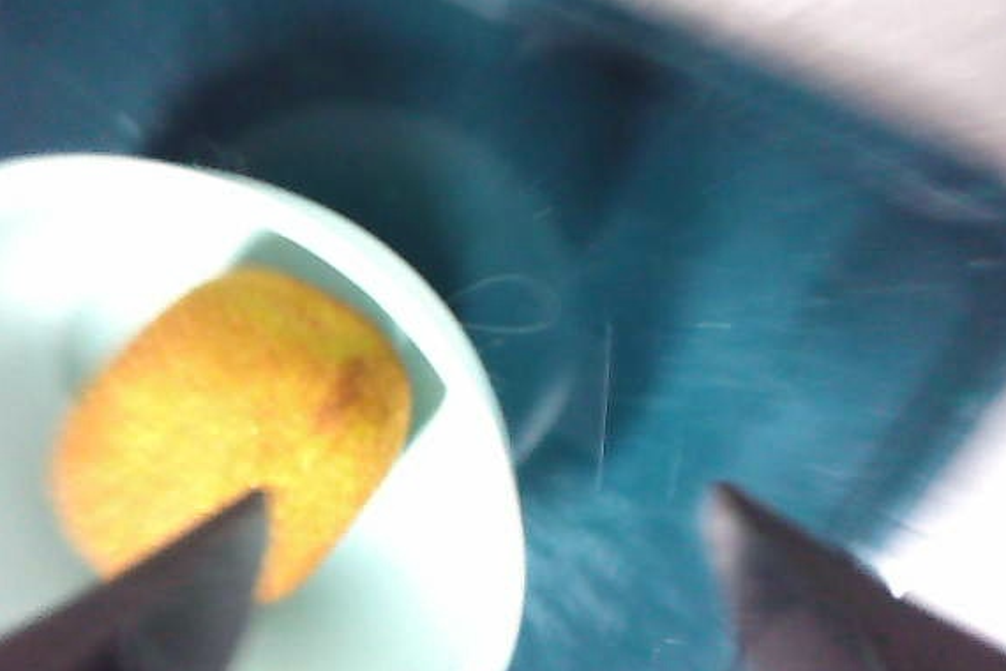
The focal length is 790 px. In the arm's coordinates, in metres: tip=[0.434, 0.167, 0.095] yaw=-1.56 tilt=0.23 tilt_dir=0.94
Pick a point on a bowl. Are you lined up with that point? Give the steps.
Bowl: pixel (46, 258)
Going straight down, the gripper lands at: (541, 393)
Gap right in the picture: about -0.084 m
Gap up in the picture: about 0.034 m
Picture right, in the arm's axes = (cos(yaw), sin(yaw)) = (cos(-1.56), sin(-1.56)) = (0.011, -1.000)
Picture up, in the arm's axes = (-sin(yaw), cos(yaw)) = (1.000, 0.011)
Move = gap right * picture right + gap up * picture up = -0.084 * (0.011, -1.000) + 0.034 * (1.000, 0.011) = (0.033, 0.084) m
Goal = tip + move = (0.434, 0.167) + (0.033, 0.084) = (0.467, 0.251) m
Distance to move = sqrt(0.033^2 + 0.084^2) = 0.090 m
Lined up (within 0.02 m)? 0.090 >= 0.02, so no
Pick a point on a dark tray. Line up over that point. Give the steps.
Dark tray: pixel (710, 276)
Going straight down, the gripper lands at: (541, 393)
Gap right in the picture: about 0.034 m
Gap up in the picture: about 0.029 m
Picture right, in the arm's axes = (cos(yaw), sin(yaw)) = (cos(-1.56), sin(-1.56)) = (0.011, -1.000)
Picture up, in the arm's axes = (-sin(yaw), cos(yaw)) = (1.000, 0.011)
Move = gap right * picture right + gap up * picture up = 0.034 * (0.011, -1.000) + 0.029 * (1.000, 0.011) = (0.029, -0.034) m
Goal = tip + move = (0.434, 0.167) + (0.029, -0.034) = (0.463, 0.133) m
Distance to move = sqrt(0.029^2 + (-0.034)^2) = 0.045 m
Lined up before moving (within 0.02 m)? 0.045 >= 0.02, so no
